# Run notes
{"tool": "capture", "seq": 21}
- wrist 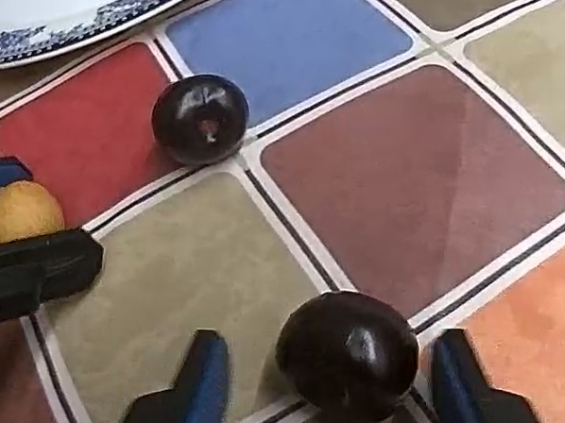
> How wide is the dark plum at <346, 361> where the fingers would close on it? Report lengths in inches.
1 inch
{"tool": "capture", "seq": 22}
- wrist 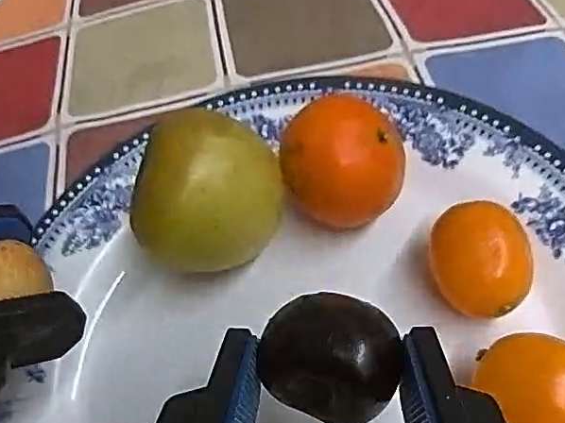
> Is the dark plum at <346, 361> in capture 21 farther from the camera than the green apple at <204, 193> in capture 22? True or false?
False
